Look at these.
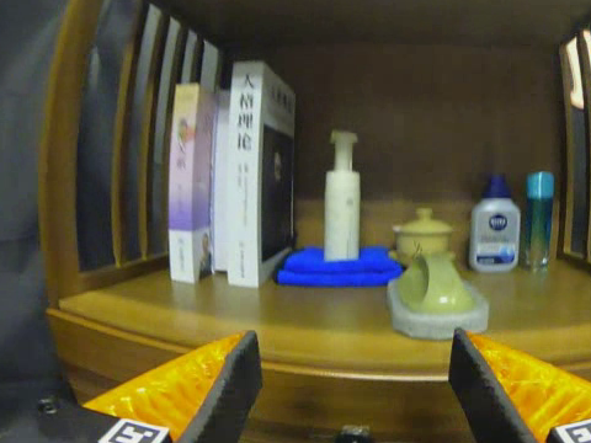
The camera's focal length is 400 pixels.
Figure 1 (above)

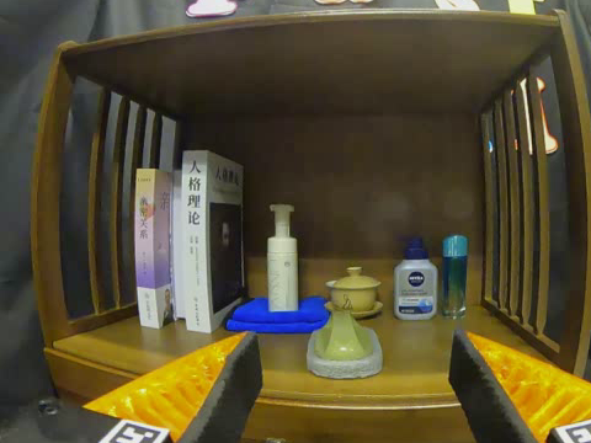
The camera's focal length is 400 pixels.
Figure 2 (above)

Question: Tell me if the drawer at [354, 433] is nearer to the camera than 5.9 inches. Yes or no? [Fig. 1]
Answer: no

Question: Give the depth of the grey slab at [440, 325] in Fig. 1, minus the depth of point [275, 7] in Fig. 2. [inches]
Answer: -38.1 inches

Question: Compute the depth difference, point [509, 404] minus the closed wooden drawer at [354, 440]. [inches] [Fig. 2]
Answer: approx. -8.6 inches

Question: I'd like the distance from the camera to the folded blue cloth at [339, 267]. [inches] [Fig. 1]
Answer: approx. 16.9 inches

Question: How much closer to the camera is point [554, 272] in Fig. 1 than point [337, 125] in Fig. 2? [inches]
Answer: 9.2 inches

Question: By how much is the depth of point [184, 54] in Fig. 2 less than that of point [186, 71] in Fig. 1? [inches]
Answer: 4.4 inches

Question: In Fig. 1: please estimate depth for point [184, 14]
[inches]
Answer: approx. 17.6 inches

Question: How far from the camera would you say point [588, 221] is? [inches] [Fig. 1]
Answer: approx. 16.0 inches

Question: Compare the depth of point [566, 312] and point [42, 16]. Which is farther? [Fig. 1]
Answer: point [42, 16]

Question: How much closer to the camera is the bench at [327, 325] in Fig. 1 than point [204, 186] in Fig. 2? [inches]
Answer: 7.2 inches

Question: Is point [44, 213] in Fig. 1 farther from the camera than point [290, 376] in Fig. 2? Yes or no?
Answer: no

